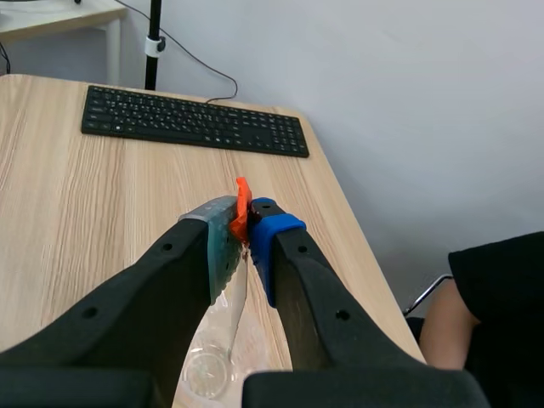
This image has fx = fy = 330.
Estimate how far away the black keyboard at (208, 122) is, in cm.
61.6
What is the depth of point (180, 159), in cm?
57.0
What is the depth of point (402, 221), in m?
0.839
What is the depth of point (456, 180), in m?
0.720
